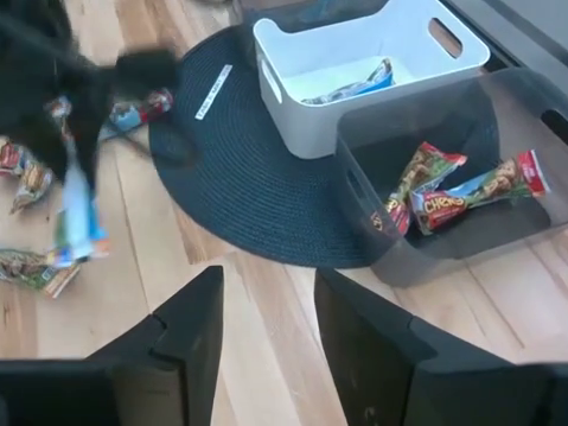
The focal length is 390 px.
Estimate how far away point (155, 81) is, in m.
0.251
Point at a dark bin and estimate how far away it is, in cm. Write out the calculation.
Pixel: (491, 116)
Edge pixels: (443, 87), (504, 245)
Size in the image = √((504 - 443)² + (245 - 87)²) = 169 px
Real size ≈ 14.9 cm
Distance from the camera = focal length · real size / size in the image = 390 · 14.9 / 169 = 34.4 cm
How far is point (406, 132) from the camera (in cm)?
36.0
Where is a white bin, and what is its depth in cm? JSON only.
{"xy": [316, 59], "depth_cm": 45.0}
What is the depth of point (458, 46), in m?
0.394
